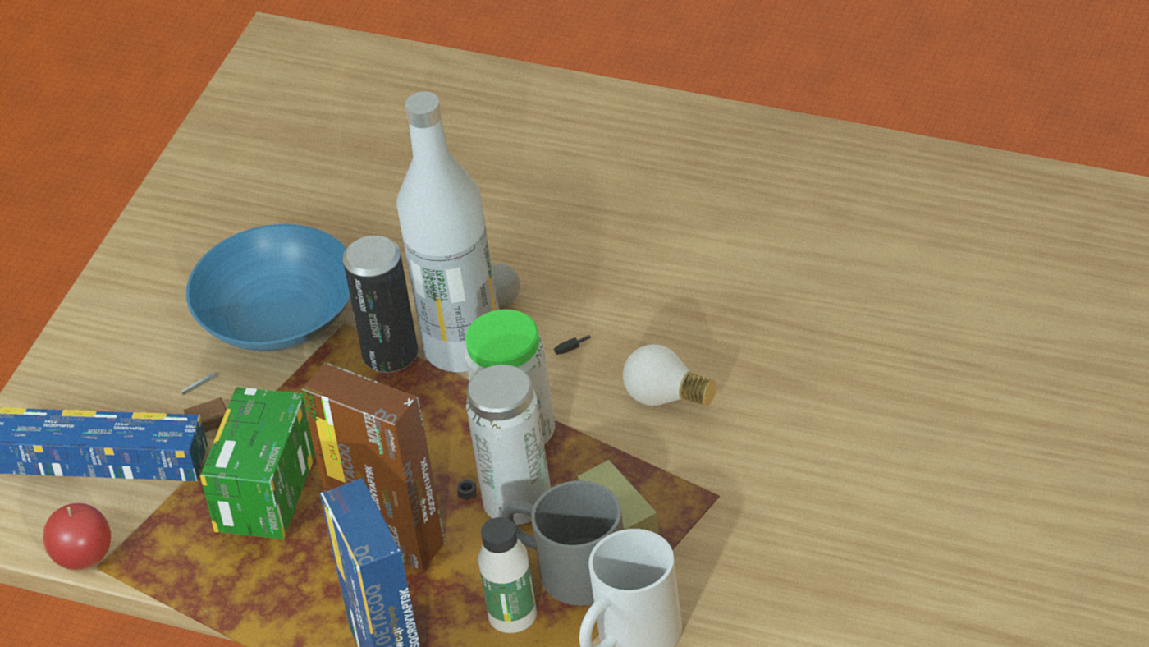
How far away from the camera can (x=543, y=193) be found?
3.57 metres

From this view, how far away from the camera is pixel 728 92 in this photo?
4.95 metres

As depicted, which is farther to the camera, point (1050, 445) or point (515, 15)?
point (515, 15)

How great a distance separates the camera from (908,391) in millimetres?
3330

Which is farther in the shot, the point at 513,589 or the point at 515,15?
the point at 515,15

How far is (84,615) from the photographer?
172.81 inches

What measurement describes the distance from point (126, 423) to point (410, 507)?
32.2 centimetres

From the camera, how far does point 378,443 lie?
10.275ft

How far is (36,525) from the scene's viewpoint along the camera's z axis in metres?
3.32

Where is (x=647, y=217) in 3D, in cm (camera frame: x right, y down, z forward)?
(7.1, -10.3, 352.8)

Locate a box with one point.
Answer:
(101, 444)

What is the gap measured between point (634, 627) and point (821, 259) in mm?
516

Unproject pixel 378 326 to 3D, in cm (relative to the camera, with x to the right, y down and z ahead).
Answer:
(-18.0, 0.3, 336.2)

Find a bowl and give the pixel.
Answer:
(269, 286)

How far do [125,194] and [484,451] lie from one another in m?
1.83

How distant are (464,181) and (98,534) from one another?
452mm

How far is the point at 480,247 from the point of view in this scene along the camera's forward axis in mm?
3315

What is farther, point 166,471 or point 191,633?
point 191,633

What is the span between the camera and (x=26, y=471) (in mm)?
3359
